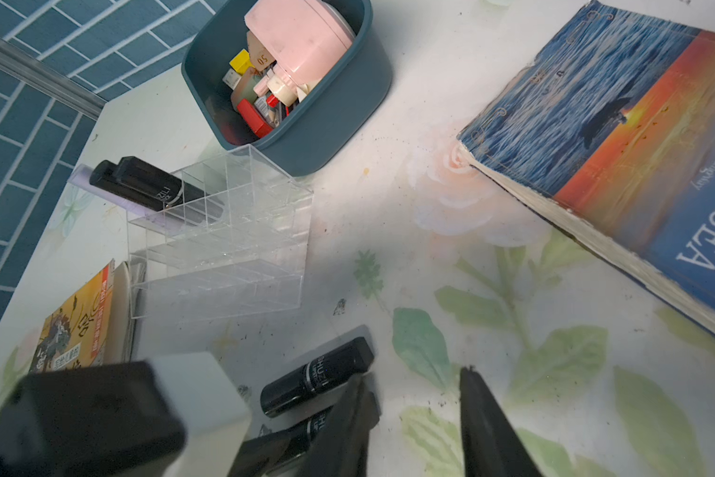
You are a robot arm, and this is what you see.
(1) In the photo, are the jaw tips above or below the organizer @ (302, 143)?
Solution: Below
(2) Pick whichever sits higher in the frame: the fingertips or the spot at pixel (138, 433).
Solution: The fingertips
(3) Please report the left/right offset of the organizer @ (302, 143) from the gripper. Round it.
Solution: Left 9 centimeters
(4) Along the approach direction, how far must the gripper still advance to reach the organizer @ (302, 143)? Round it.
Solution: 19 centimeters
